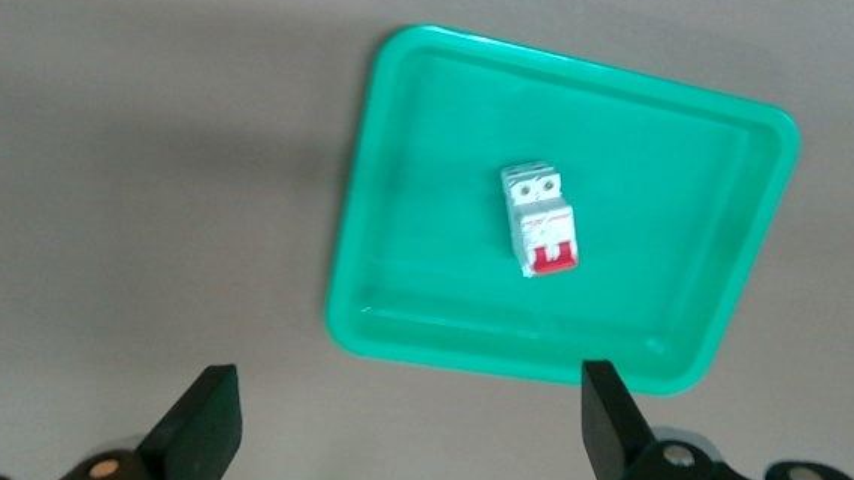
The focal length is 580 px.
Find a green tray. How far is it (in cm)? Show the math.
Location: (674, 169)
Endpoints: (352, 180), (750, 268)
Size in the image = √((750 − 352)² + (268 − 180)²) = 408 px
True size ≈ 32.9 cm
Depth = focal length × true size / size in the image = 580 × 32.9 / 408 = 46.8 cm
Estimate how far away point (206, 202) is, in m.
0.438
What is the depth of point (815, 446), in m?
0.585
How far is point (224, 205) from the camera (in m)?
0.440
